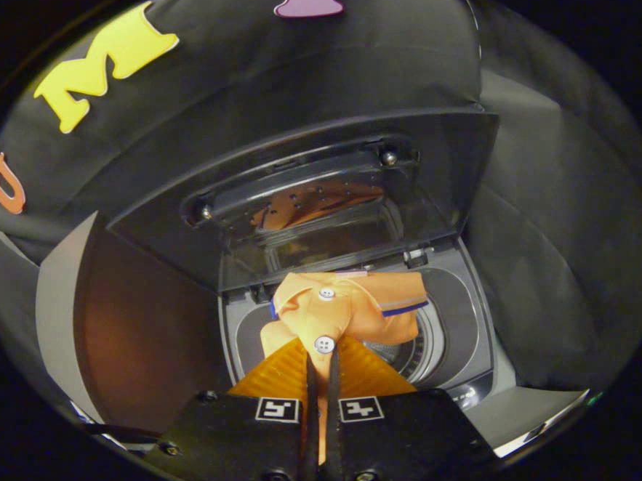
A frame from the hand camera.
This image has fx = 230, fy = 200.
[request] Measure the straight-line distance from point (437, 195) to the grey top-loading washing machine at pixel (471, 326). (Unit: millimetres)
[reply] 194 mm
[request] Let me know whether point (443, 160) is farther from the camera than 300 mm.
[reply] no
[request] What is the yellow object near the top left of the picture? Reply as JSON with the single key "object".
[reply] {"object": "letter M"}
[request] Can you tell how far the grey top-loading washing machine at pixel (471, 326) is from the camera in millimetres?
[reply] 232 mm
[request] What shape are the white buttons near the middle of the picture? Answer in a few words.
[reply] Round, like small discs
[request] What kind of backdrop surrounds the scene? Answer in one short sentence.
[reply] The scene is surrounded by dark, fabric-like material with colourful cut-out shapes on it.
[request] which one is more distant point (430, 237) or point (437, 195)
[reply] point (430, 237)
